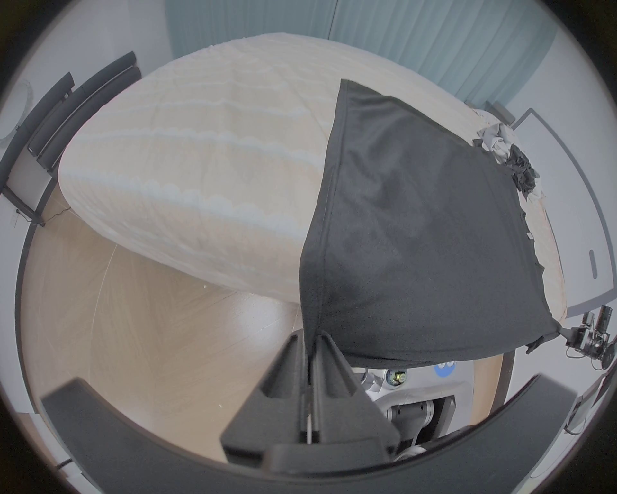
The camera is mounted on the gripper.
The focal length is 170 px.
which farther pixel 316,117 vs pixel 352,189 ... pixel 316,117
which nearer pixel 204,204 vs pixel 419,132 ... pixel 204,204
distance from camera to pixel 204,293 ... 480 millimeters
lens-to-pixel 395,173 distance ... 159 millimeters
distance between pixel 352,189 and pixel 395,173 ... 64 millimeters
